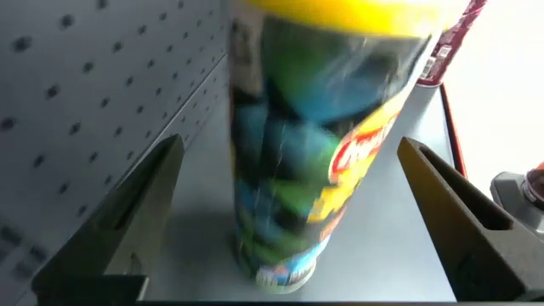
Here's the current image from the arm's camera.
What's the depth of the can @ x=297, y=161 in this frame?
a) 104 millimeters
b) 919 millimeters
c) 216 millimeters
d) 445 millimeters
a
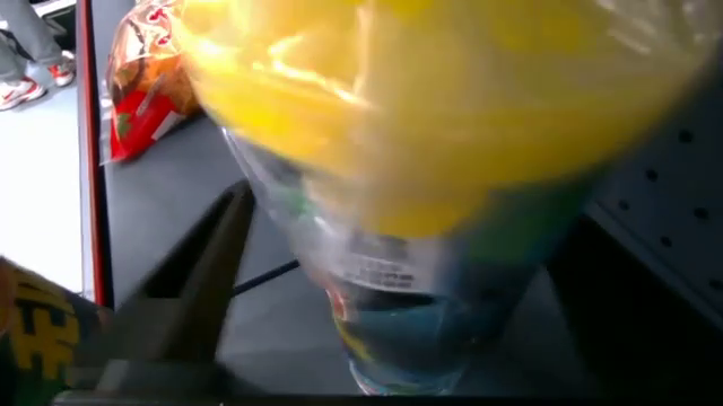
What's the depth of the point at x=689, y=240 in this frame?
a) 171 millimeters
b) 354 millimeters
a
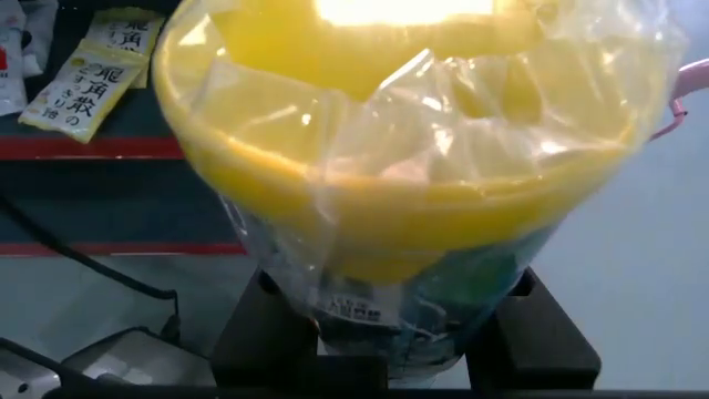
What's the depth of the point at x=23, y=256 in this frame?
a) 108 millimeters
b) 998 millimeters
c) 476 millimeters
d) 227 millimeters
b
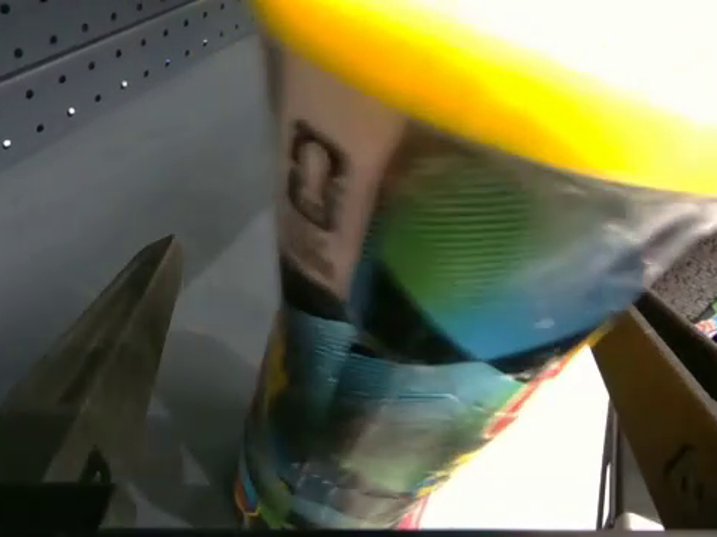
What's the depth of the point at x=47, y=396 in this frame?
a) 209 millimeters
b) 123 millimeters
c) 73 millimeters
d) 356 millimeters
c
